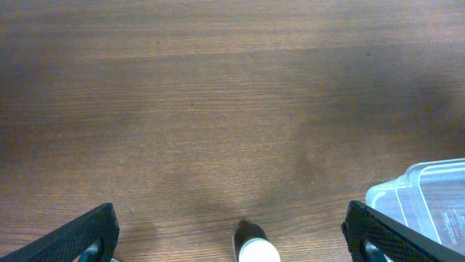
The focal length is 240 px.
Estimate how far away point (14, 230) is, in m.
0.28
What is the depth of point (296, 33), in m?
0.40
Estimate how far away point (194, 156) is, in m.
0.32
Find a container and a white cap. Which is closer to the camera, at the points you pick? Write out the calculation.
Container: pixel (420, 199), depth: about 20.9 cm
White cap: pixel (259, 251), depth: about 17.7 cm
Compare the depths: 17.7 < 20.9
Closer: white cap
